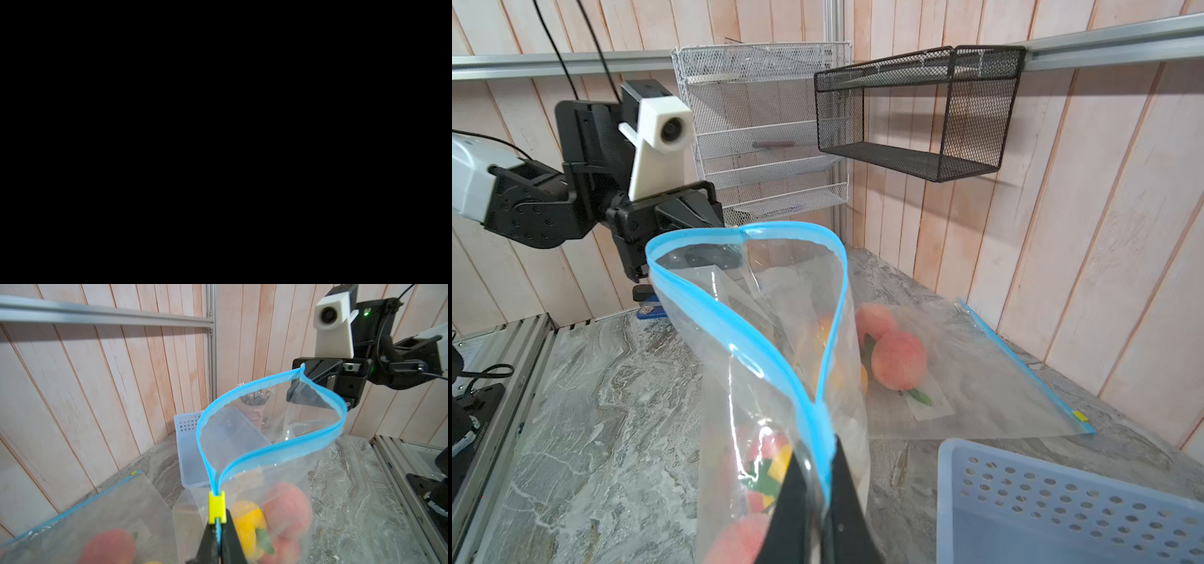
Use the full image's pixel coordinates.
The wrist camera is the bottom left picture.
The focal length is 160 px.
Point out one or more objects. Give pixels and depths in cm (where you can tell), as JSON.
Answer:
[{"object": "blue zipper", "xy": [198, 432]}, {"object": "yellow slider", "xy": [216, 509], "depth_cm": 8.1}]

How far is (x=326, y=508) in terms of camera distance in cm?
35.8

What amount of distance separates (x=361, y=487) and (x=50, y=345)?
29.58 inches

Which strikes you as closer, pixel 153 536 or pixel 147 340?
pixel 153 536

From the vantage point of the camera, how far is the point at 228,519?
0.08m

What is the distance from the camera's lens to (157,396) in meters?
0.54

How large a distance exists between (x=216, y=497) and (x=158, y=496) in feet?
1.22

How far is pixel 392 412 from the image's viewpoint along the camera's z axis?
1.843 ft

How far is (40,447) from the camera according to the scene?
29.9 centimetres

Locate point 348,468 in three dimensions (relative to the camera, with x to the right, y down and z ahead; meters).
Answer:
(0.379, 0.114, 0.464)

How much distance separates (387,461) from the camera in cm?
49.1

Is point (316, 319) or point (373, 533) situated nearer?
point (316, 319)

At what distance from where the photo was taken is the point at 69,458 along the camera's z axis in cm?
34.5

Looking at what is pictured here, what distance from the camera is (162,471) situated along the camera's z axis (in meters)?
0.46

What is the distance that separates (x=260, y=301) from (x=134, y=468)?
0.72m

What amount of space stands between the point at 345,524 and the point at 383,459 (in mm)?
322

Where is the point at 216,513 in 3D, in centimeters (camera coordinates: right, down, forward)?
(-0.2, 4.2, 8.0)

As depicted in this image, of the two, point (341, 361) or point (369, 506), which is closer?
point (341, 361)
